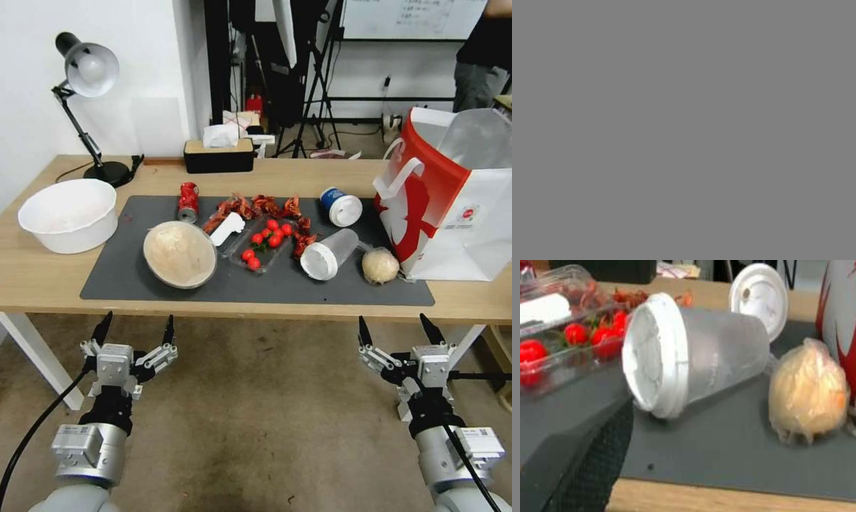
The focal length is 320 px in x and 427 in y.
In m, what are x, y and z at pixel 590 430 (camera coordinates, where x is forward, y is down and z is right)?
(0.097, 0.010, -0.027)

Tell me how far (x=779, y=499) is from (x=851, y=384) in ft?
0.516

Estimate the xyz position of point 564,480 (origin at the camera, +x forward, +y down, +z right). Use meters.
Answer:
(0.081, 0.017, -0.029)

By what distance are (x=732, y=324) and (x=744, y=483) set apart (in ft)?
0.461

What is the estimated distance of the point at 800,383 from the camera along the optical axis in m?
0.278

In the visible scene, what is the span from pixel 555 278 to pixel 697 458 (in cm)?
37.9

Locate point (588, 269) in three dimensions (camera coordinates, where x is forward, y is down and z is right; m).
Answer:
(0.776, -0.200, -0.226)

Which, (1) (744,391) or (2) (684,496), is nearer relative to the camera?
(2) (684,496)

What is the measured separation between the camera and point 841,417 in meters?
0.278

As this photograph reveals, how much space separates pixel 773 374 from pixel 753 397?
0.045m

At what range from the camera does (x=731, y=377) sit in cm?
33.6

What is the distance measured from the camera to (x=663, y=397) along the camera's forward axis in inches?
11.26

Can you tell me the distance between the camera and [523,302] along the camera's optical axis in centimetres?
49.6

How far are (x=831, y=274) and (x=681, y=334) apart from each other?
0.248m

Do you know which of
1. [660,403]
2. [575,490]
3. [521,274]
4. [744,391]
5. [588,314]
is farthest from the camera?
[521,274]

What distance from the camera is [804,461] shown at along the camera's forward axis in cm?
26.7

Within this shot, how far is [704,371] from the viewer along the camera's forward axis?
300mm

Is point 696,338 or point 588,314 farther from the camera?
point 588,314

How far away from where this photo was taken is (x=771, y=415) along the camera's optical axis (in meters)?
0.299

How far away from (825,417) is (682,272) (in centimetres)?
117.2

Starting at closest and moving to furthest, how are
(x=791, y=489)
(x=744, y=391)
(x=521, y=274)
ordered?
(x=791, y=489), (x=744, y=391), (x=521, y=274)

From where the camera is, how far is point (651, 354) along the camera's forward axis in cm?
29.5

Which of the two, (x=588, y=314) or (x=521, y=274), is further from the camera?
(x=521, y=274)
